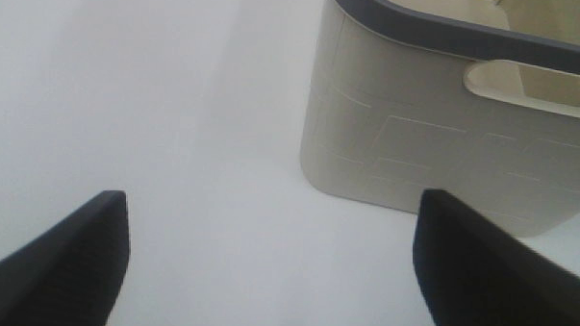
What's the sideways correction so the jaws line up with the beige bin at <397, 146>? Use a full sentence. I need to move sideways to line up with the beige bin at <397, 146>, and the move is 8.7 cm right.
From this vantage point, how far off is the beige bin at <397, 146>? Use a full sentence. The camera is separated from the beige bin at <397, 146> by 31.9 cm.
